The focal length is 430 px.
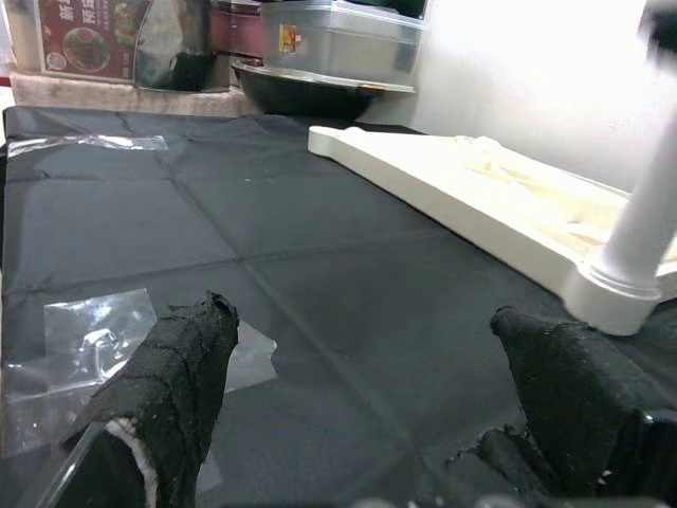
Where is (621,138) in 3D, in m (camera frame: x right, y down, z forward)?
(0.466, -0.197, 0.726)

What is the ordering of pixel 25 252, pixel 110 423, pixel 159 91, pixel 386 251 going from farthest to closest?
pixel 159 91 → pixel 386 251 → pixel 25 252 → pixel 110 423

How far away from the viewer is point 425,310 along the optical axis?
1.057 ft

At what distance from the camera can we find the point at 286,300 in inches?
11.98

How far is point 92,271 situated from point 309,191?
27.5 centimetres

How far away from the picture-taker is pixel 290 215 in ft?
1.465

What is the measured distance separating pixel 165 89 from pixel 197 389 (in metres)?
1.118

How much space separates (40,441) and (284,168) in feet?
1.477

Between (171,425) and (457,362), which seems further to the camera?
(457,362)

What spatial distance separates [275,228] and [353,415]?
0.230 meters

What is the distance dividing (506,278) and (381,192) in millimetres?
226

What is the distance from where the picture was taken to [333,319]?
0.293m

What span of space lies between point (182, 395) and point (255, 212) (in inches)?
14.83

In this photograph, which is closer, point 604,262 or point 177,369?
point 177,369

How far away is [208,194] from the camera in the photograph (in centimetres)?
45.9

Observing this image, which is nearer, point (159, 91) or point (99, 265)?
point (99, 265)

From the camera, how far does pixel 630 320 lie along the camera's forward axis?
0.320m

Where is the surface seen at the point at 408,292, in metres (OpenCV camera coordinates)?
(0.051, 0.029, 0.342)

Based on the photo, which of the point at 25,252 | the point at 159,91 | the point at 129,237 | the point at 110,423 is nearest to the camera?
the point at 110,423

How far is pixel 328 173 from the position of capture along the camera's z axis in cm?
60.3

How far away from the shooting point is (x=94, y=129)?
60.2cm

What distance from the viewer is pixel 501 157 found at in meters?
0.668

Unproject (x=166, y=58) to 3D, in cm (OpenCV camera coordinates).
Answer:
(-41.9, -46.4, 101.8)
